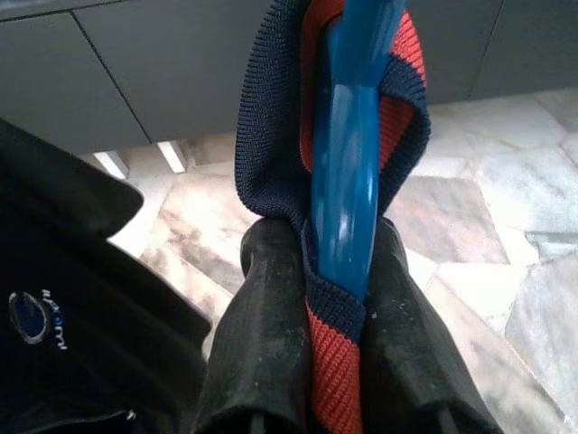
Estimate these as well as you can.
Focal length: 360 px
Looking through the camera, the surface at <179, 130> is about 84.8 cm away.
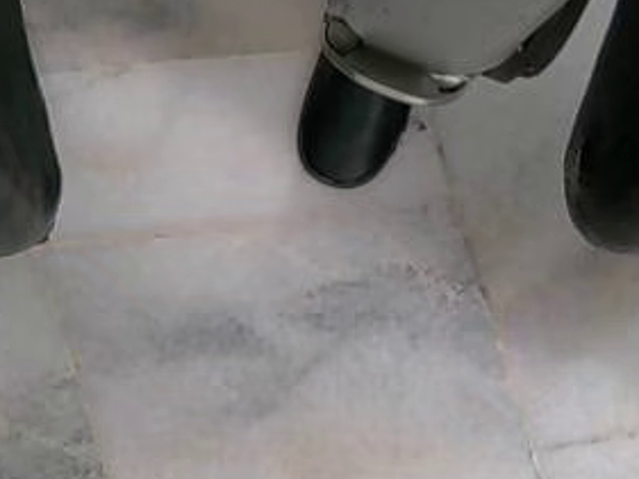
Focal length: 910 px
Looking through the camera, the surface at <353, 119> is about 58.9 cm away.
